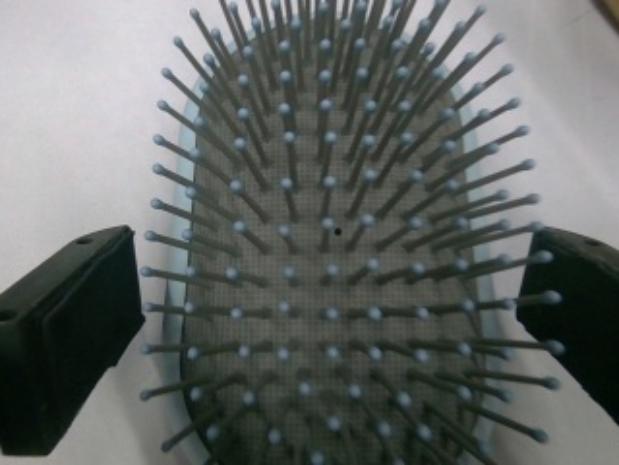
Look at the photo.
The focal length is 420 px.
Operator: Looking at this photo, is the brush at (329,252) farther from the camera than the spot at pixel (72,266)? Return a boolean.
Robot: true
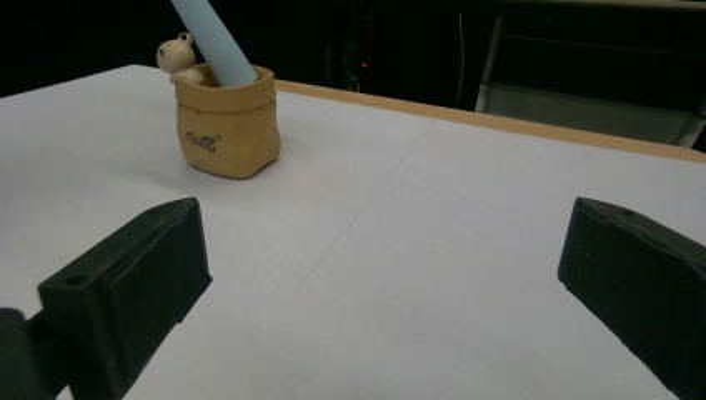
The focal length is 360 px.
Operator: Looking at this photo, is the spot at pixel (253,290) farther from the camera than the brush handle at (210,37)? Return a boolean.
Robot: false
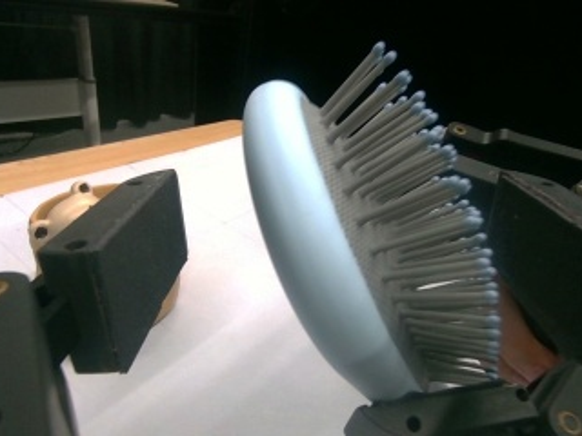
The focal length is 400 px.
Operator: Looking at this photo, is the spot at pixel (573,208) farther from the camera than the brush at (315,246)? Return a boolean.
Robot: true
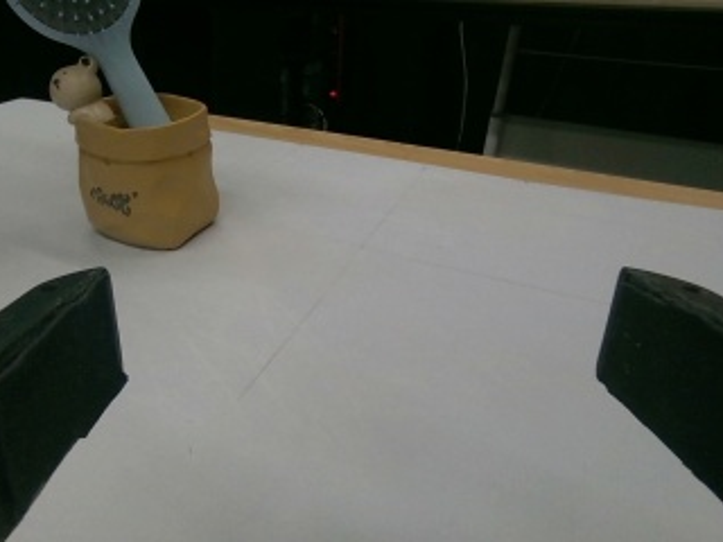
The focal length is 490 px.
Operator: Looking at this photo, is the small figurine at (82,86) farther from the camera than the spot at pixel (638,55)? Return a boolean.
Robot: false
